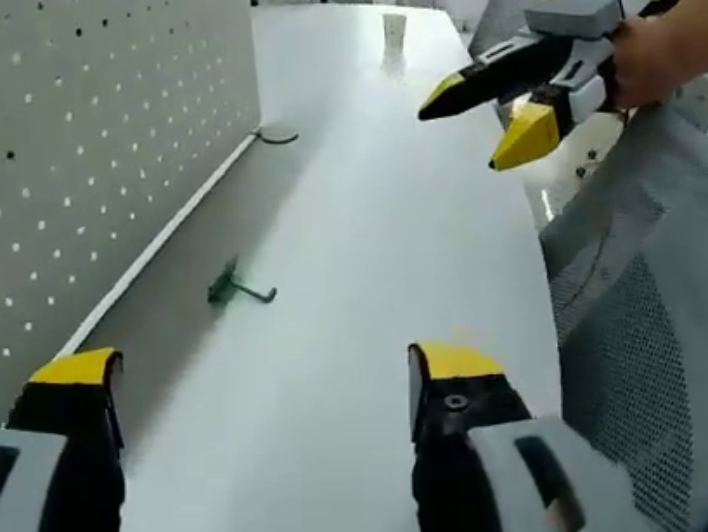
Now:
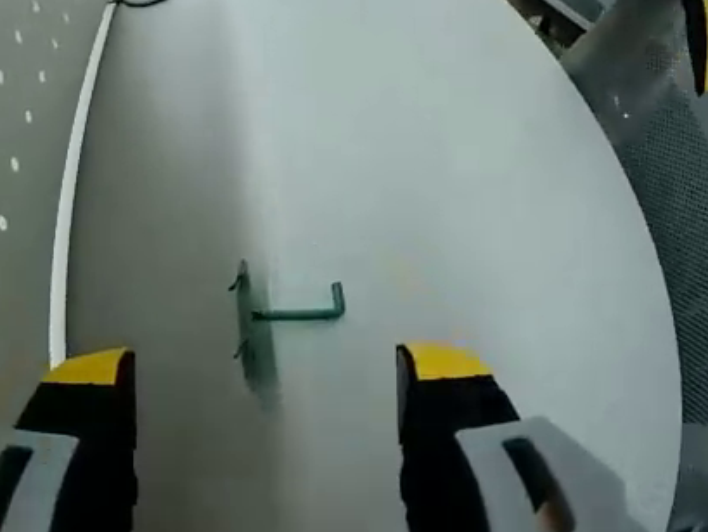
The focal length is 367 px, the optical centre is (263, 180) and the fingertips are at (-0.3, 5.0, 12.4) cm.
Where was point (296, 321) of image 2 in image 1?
[247, 293]
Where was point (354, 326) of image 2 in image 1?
[276, 309]
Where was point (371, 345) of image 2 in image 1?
[276, 320]
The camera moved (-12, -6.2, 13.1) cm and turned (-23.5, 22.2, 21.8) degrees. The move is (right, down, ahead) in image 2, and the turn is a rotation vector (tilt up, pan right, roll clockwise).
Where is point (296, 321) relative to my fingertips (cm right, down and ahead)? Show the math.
In image 1: (247, 293)
Lens distortion: small
Corrected for the turn = (247, 293) rotated by (23.5, -22.2, -21.8) degrees = (117, 169)
Disparity in x = 117 - 296 = -179 px
Pixels from centre = 117 - 263 = -146 px
Depth = (focal length * move right - pixels from centre * move ahead) / disparity = (367 * (-12) - (-146) * 13.1) / (-179) = (-4404 - (-1912.6)) / (-179) = -2491.4 / (-179) = 13.9 cm
Right of the camera ≈ 1.4 cm
Down from the camera ≈ 5.6 cm
From the fingertips = (right, down, depth) - fingertips = (1.4, 5.6, 13.9) - (-0.3, 5.0, 12.4) = (1.7, 0.6, 1.5) cm
Would closing now pinch that exact spot? maybe
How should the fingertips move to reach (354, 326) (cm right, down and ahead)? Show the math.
In image 1: (276, 309)
Lens distortion: small
Corrected for the turn = (276, 309) rotated by (23.5, -22.2, -21.8) degrees = (152, 171)
Disparity in x = 152 - 354 = -202 px
Pixels from centre = 152 - 263 = -111 px
Depth = (focal length * move right - pixels from centre * move ahead) / disparity = (367 * (-12) - (-111) * 13.1) / (-202) = (-4404 - (-1454.1)) / (-202) = -2949.9 / (-202) = 14.6 cm
Right of the camera ≈ 3.9 cm
Down from the camera ≈ 6.3 cm
From the fingertips = (right, down, depth) - fingertips = (3.9, 6.3, 14.6) - (-0.3, 5.0, 12.4) = (4.2, 1.3, 2.2) cm
Would closing now pinch that exact spot? no
